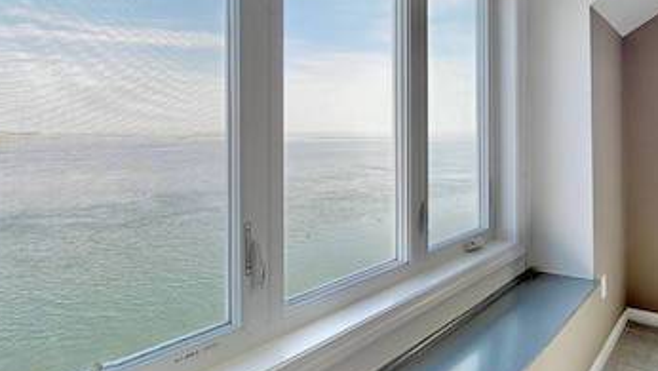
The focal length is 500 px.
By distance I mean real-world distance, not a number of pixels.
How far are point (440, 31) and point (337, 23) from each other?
64 centimetres

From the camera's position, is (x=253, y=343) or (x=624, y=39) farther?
(x=624, y=39)

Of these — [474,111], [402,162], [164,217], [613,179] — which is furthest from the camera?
[613,179]

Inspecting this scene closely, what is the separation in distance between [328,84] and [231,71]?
0.35 meters

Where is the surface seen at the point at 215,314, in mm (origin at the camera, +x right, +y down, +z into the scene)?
(-239, 278, 1196)

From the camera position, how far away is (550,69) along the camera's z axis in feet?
7.32

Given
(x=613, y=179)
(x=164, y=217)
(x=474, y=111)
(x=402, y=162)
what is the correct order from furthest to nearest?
(x=613, y=179), (x=474, y=111), (x=402, y=162), (x=164, y=217)

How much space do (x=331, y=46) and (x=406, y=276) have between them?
813mm

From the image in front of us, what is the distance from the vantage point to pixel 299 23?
4.27ft

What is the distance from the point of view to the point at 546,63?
2239 millimetres

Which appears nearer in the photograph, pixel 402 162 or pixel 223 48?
pixel 223 48

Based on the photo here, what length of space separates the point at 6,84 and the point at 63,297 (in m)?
0.37

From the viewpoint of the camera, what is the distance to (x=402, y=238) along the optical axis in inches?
68.1

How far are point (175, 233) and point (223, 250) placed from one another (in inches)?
5.0

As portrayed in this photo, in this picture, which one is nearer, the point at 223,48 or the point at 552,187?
the point at 223,48

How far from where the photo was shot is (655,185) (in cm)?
274

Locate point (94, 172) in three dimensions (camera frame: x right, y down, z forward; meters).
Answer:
(-0.41, -0.03, 0.97)

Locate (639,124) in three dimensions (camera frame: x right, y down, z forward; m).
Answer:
(1.85, -0.36, 2.74)

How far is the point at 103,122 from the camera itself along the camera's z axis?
966mm

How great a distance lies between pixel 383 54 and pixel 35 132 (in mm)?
1018

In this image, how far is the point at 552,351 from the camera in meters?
1.76

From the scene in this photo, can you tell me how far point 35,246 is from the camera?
91cm

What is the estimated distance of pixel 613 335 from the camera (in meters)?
2.61
